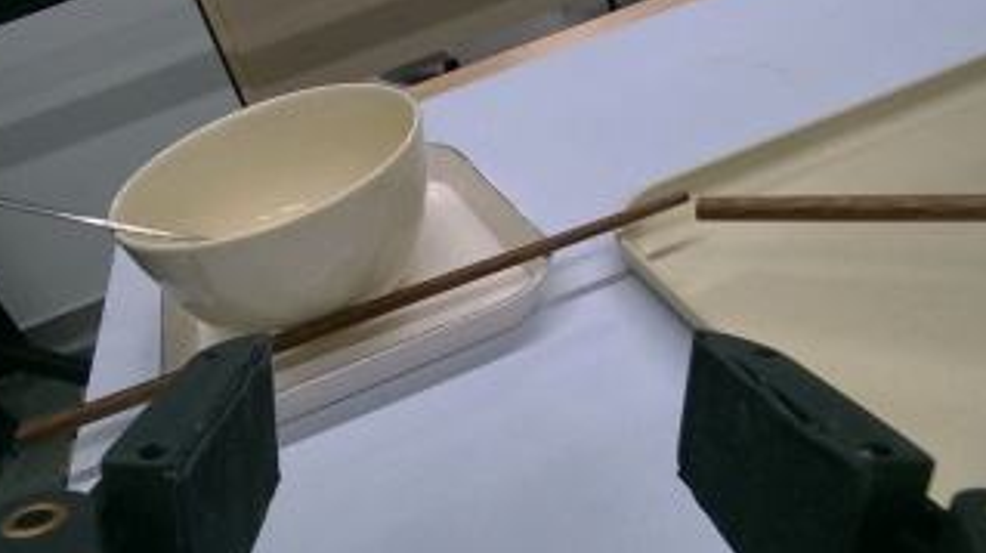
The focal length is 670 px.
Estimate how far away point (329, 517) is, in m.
0.20
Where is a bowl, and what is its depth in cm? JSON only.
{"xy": [289, 180], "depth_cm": 29.9}
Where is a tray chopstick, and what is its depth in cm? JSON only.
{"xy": [57, 424], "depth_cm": 23.1}
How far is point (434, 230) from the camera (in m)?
0.30
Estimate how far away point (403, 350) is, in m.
0.23
